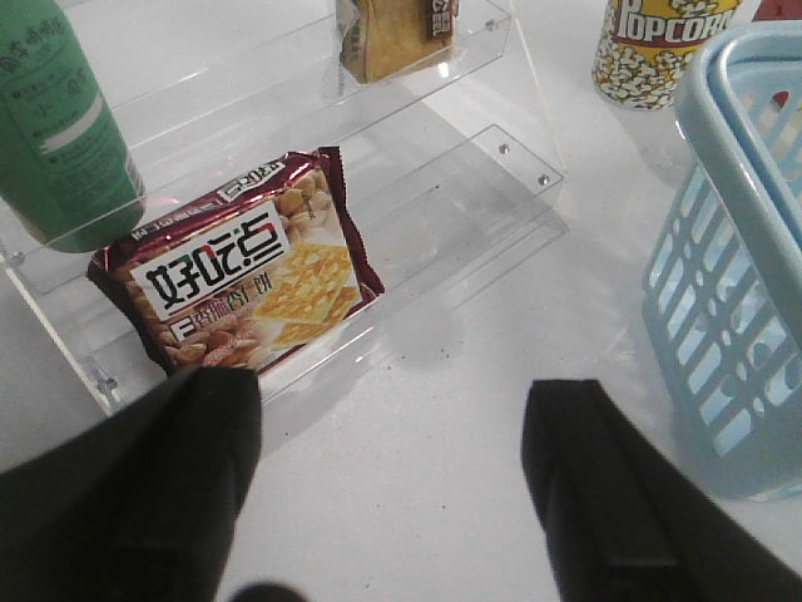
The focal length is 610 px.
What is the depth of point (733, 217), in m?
0.266
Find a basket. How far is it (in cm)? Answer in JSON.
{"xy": [722, 281], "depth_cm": 32.0}
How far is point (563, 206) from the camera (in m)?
0.497
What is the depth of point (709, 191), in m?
0.323
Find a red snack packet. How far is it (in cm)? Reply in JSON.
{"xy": [243, 275], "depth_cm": 34.0}
